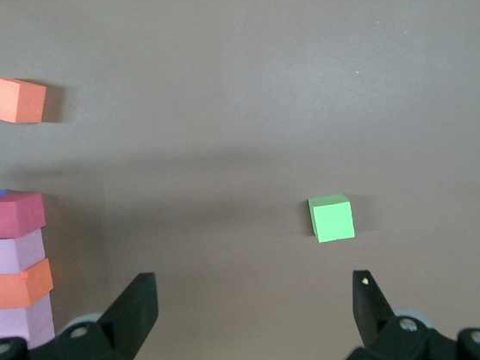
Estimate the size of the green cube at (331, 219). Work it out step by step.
Actual size ≈ 7.4 cm
Endpoints: (328, 195), (335, 239)
Size in the image = √((335 - 328)² + (239 - 195)²) = 45 px
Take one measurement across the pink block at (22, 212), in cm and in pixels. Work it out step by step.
Actual size ≈ 7.0 cm
Endpoints: (22, 193), (22, 235)
Size in the image = 235 - 193 = 42 px
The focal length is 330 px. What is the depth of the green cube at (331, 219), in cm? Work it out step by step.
Depth = focal length · actual size / size in the image = 330 · 7.4 / 45 = 54.3 cm
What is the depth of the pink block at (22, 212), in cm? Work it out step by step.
Depth = focal length · actual size / size in the image = 330 · 7.0 / 42 = 55.0 cm
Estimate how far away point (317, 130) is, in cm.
57.2
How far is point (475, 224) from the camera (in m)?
0.591
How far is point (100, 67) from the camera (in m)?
0.559
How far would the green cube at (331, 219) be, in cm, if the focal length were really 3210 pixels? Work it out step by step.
Depth = focal length · actual size / size in the image = 3210 · 7.4 / 45 = 527.9 cm
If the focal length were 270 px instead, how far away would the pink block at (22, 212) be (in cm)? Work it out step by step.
Depth = focal length · actual size / size in the image = 270 · 7.0 / 42 = 45.0 cm
